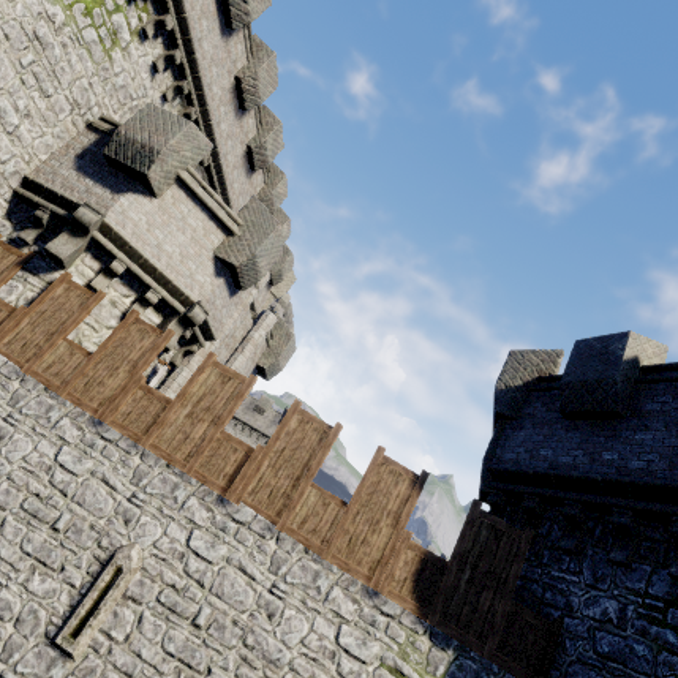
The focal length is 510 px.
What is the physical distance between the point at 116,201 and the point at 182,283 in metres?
2.46

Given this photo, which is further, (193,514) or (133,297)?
(133,297)

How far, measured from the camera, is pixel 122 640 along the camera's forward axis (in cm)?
864

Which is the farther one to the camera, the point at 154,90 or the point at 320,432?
the point at 154,90

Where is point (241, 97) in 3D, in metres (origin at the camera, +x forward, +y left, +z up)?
(17.08, 3.37, 8.44)

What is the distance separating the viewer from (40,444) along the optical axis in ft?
32.5

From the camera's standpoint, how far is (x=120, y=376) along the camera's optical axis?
10502 millimetres

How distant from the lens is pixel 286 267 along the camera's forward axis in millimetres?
28097

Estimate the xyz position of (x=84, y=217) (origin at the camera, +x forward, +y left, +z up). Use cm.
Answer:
(1141, 569, 278)

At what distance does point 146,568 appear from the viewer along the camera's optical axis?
9.08 m

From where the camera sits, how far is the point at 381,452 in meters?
9.94

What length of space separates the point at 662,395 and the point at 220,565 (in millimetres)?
8520

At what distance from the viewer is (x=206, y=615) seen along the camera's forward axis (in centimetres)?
881

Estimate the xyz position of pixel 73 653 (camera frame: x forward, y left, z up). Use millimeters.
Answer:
(8488, 4126, -4864)

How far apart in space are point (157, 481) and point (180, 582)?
5.83 ft

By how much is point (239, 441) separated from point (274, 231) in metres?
6.27

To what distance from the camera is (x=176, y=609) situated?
29.0 feet

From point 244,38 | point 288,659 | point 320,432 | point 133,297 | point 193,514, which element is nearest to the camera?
point 288,659

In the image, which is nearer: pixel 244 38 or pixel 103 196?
pixel 103 196

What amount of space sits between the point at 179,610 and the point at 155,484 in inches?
83.7

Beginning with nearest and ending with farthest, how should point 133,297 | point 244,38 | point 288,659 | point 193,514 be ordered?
point 288,659 → point 193,514 → point 133,297 → point 244,38

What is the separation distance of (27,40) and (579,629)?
50.3ft

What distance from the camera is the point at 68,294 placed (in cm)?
1128
